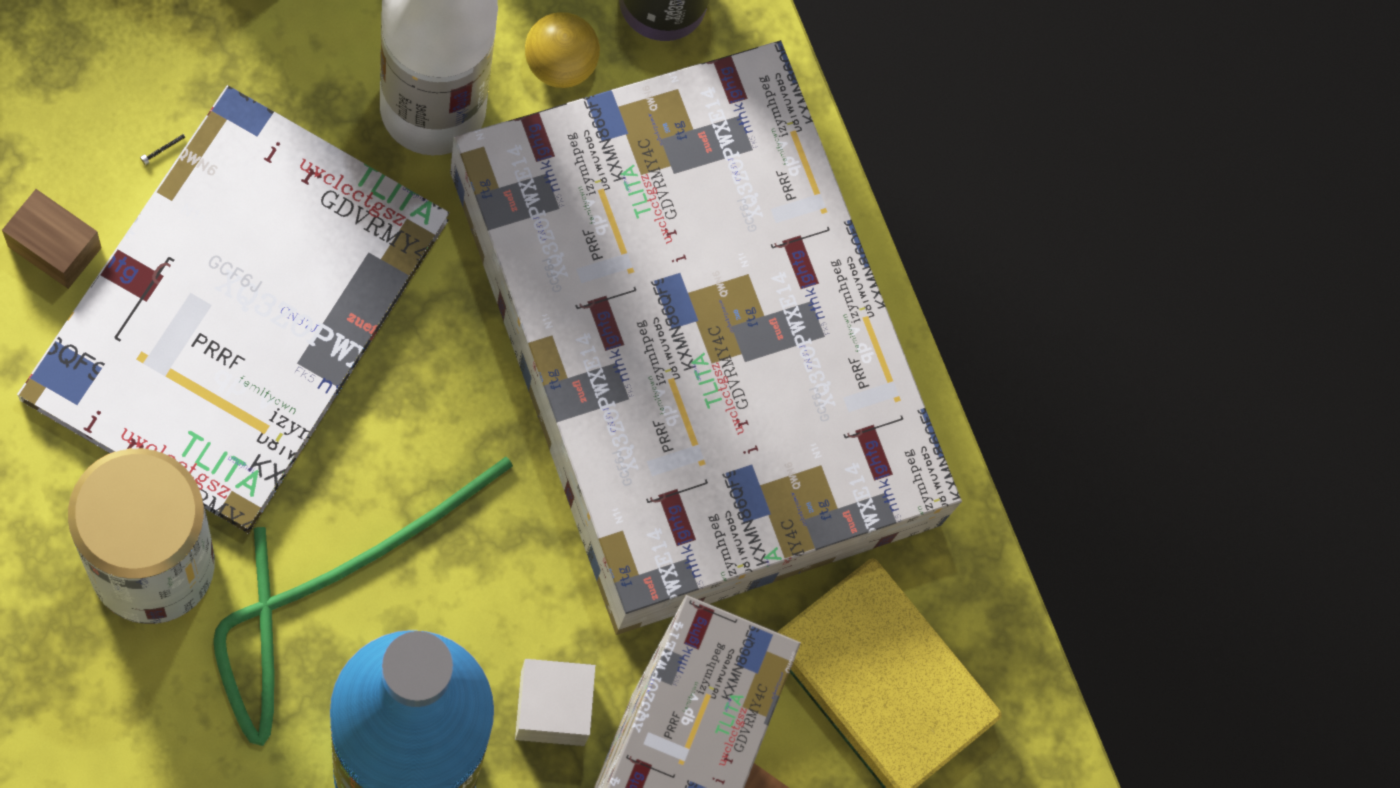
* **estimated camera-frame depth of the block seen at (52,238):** 1.52 meters
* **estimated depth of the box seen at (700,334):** 1.51 meters
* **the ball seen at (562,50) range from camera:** 1.57 meters
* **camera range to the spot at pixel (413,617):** 1.51 meters
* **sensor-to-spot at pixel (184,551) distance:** 1.38 meters
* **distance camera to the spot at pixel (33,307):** 1.53 meters
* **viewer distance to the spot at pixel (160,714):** 1.48 meters
